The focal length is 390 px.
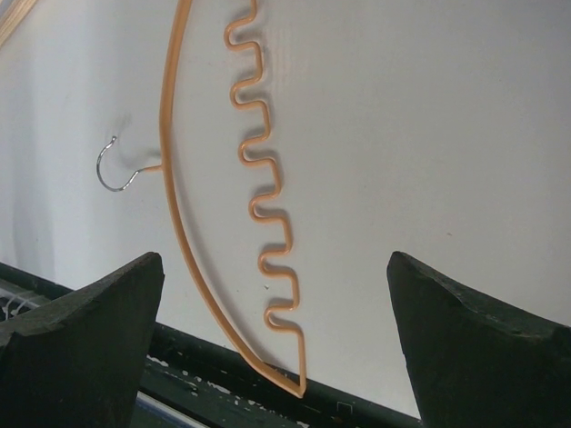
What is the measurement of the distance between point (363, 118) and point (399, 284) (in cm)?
17.4

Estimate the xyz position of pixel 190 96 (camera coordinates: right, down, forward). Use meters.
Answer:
(-0.087, -0.107, 0.355)

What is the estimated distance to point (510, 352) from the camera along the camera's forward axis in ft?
0.23

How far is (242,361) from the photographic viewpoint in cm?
36.5

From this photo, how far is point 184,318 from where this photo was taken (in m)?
0.39

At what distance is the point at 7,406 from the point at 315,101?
271mm

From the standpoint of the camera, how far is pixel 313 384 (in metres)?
0.33

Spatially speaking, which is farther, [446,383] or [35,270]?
[35,270]

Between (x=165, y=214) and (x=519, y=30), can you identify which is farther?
(x=165, y=214)

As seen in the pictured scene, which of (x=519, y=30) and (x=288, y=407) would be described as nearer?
(x=519, y=30)

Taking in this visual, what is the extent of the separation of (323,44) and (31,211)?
439mm

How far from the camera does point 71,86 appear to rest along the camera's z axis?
440 millimetres

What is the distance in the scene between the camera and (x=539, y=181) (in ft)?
0.77

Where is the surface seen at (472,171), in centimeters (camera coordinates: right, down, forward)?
(11.9, -2.7, 25.0)

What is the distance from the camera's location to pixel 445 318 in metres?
0.10

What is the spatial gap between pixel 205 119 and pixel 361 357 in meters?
0.24

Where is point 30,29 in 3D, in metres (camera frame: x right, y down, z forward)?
(-0.310, -0.224, 0.466)

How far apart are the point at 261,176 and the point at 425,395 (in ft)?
0.79

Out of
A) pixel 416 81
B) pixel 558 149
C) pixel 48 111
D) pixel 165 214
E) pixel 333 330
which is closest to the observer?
pixel 558 149

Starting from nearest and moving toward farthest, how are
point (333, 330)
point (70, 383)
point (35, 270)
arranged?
point (70, 383) → point (333, 330) → point (35, 270)

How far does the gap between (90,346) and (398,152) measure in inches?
9.13

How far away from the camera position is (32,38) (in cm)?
46.6

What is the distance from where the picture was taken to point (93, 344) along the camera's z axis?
9.1 cm
